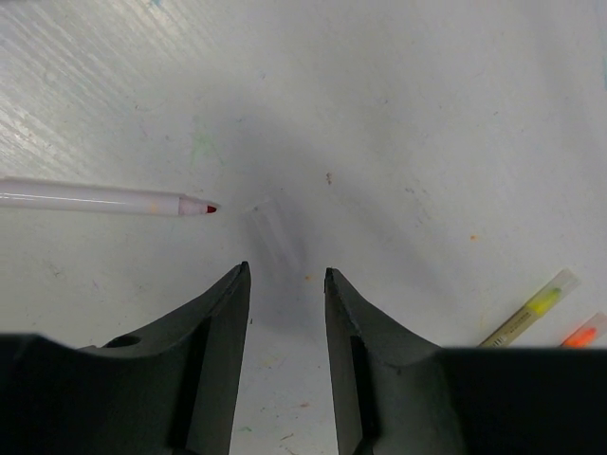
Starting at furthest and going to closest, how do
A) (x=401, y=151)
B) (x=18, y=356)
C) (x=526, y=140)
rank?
(x=526, y=140) > (x=401, y=151) > (x=18, y=356)

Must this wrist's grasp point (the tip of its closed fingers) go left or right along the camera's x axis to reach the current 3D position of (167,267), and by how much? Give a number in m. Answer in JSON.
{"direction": "left", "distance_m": 0.058}

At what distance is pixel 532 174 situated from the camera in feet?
0.745

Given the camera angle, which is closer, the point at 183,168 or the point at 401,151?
the point at 183,168

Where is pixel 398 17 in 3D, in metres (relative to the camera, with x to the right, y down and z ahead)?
(0.044, -0.097, 0.168)

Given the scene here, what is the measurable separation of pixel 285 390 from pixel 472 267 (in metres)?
0.143

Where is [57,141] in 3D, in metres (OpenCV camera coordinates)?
(-0.096, -0.035, 0.144)

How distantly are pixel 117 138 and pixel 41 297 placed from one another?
8.0 cm

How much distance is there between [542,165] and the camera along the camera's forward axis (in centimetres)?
22.7

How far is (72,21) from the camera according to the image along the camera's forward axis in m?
0.133

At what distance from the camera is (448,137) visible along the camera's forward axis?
0.199 m

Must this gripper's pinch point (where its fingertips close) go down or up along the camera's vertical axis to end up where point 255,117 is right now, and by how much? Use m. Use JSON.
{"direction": "up", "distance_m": 0.068}

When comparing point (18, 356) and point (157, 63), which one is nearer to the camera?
point (18, 356)

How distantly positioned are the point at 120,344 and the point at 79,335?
13.0 centimetres

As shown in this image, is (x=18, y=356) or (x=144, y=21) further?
(x=144, y=21)

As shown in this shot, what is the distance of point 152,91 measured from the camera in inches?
5.84

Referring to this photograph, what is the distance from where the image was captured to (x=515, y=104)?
0.205m

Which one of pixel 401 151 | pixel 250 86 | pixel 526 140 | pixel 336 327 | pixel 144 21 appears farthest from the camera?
pixel 526 140

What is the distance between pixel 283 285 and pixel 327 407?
0.102m

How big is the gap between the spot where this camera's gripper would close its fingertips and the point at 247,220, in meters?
0.044

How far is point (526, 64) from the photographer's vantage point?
19.8cm

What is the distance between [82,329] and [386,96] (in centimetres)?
18.4

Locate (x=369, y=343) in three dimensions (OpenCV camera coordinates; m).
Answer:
(0.014, 0.023, 0.075)

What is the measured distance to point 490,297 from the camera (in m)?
0.255

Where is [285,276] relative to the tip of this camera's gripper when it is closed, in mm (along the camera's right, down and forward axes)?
(-3, 7, 50)

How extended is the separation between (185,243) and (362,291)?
0.105 m

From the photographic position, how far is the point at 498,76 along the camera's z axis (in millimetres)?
195
